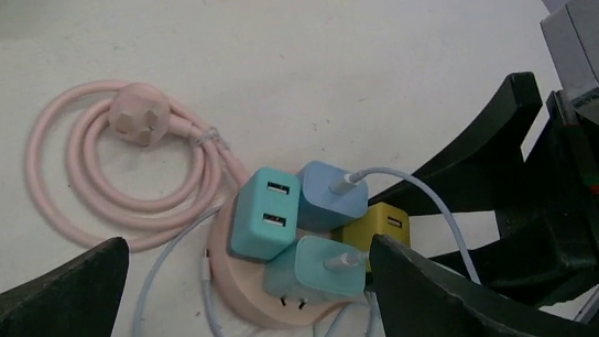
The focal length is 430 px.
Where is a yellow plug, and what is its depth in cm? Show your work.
Position in the image: (385, 225)
Endpoints: (330, 235), (408, 221)
Apparent size = sqrt((408 - 330)^2 + (235 - 221)^2) = 79 px
Actual size: about 4.7 cm
Distance from the camera = focal length * actual size / apparent size = 430 * 4.7 / 79 = 25.6 cm
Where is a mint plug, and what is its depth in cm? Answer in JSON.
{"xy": [316, 274], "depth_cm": 21.6}
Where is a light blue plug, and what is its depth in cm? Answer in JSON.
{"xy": [330, 196], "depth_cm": 23.8}
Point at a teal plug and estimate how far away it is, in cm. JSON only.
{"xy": [267, 214], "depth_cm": 21.5}
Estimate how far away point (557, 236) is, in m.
0.15
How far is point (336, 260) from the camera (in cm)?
21.7
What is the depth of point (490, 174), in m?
0.22
